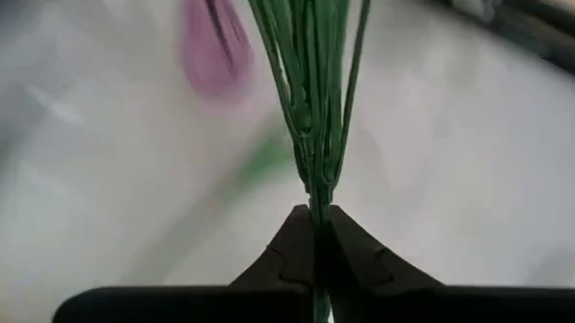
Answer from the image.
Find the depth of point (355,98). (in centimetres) 34.6 cm
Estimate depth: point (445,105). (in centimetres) 35.3 cm
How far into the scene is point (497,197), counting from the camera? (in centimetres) 32.0 cm
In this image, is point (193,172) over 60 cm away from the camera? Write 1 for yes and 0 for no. 0
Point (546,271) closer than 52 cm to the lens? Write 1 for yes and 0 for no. 1
